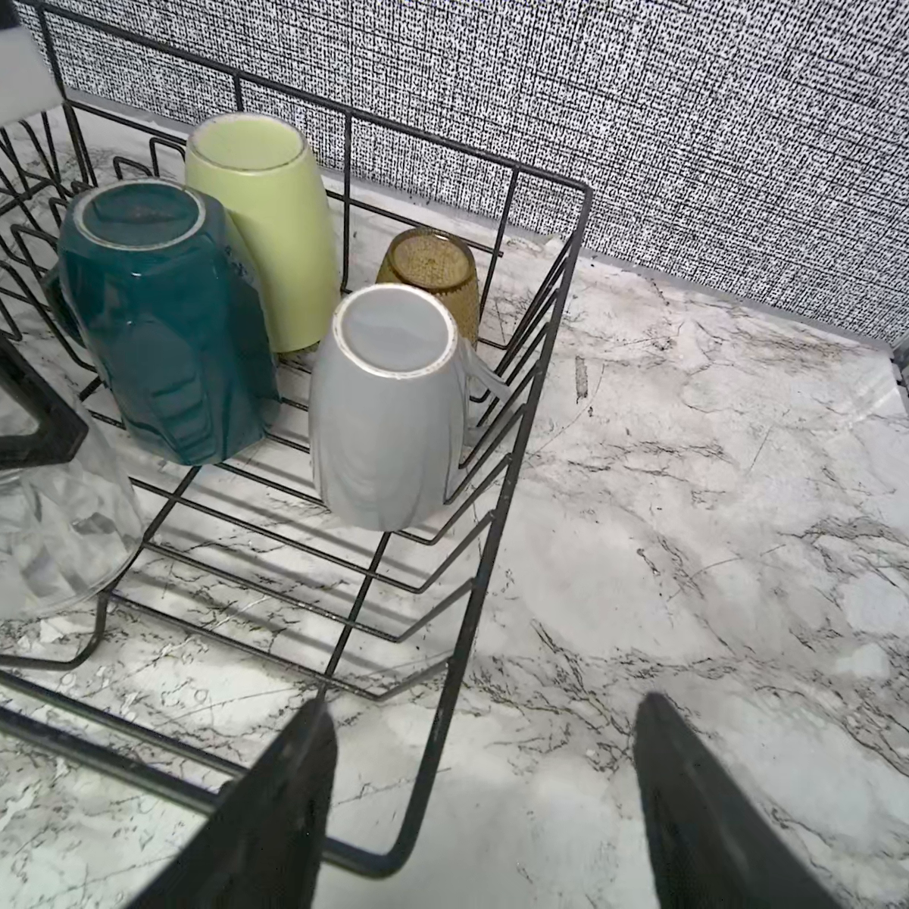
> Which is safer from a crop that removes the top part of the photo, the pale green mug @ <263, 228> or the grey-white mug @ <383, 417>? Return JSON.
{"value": "the grey-white mug"}
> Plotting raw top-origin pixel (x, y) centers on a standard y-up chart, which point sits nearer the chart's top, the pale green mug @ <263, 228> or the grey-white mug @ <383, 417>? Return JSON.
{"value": "the grey-white mug"}
